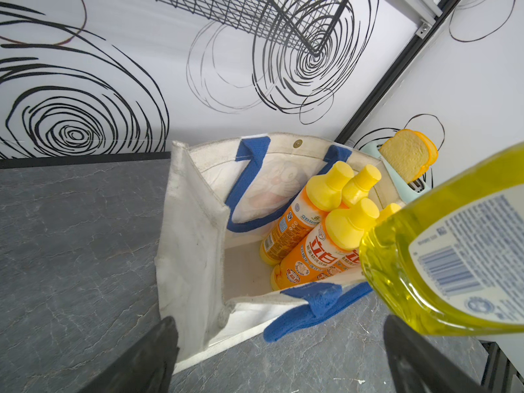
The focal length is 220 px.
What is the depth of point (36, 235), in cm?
29.8
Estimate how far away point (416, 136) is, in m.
0.514
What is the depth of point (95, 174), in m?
0.377
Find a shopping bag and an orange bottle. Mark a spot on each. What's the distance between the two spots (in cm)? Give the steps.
Shopping bag: pixel (237, 181), depth ≈ 26.2 cm
Orange bottle: pixel (333, 238), depth ≈ 27.4 cm
Difference across the image ≈ 13.5 cm
Depth difference = 27.4 − 26.2 = 1.2 cm
Straight-line distance = √(difference across the image² + depth difference²) = √(13.5² + 1.2²) = 13.6 cm
